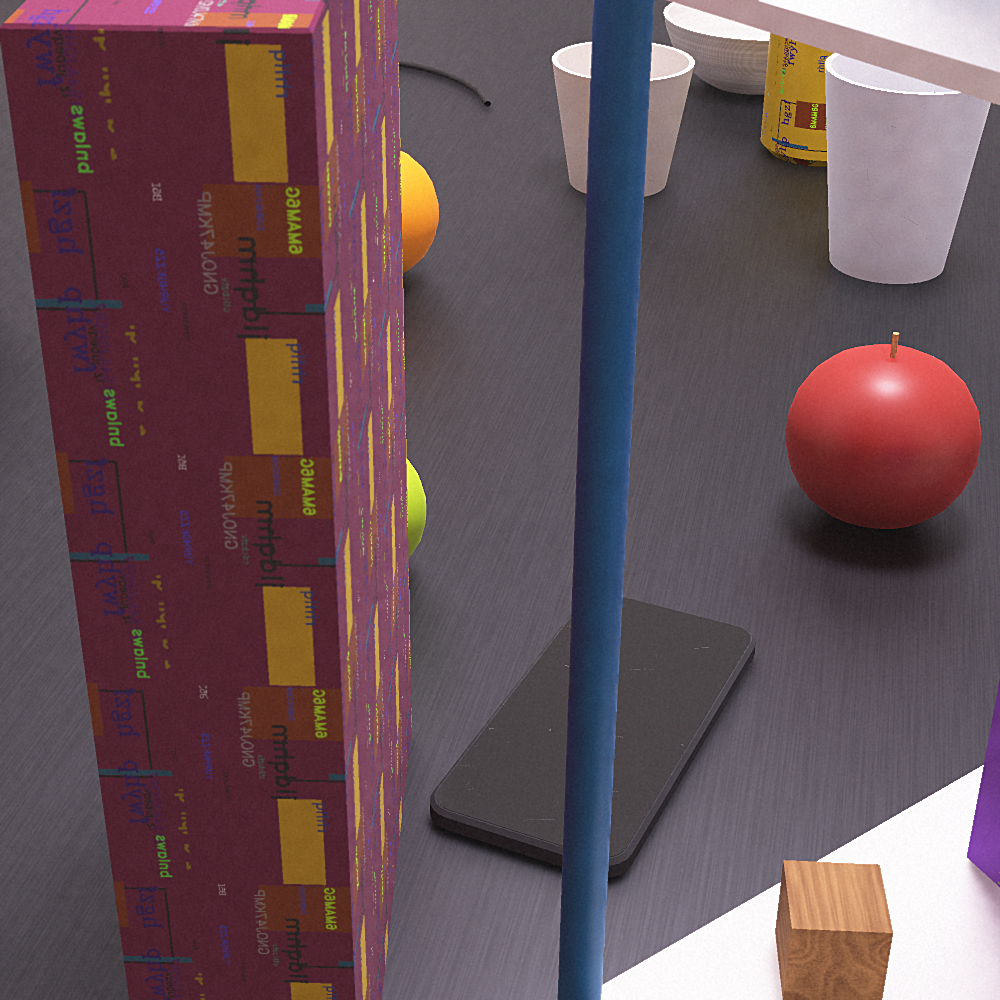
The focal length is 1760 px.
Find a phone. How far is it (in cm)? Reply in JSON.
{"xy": [652, 736], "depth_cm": 59.6}
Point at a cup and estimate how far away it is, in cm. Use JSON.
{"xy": [895, 170], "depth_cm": 91.6}
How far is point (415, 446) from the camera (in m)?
0.790
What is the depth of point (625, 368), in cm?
39.2
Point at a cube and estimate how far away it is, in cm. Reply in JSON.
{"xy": [832, 931], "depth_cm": 48.3}
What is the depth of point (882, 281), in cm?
95.5
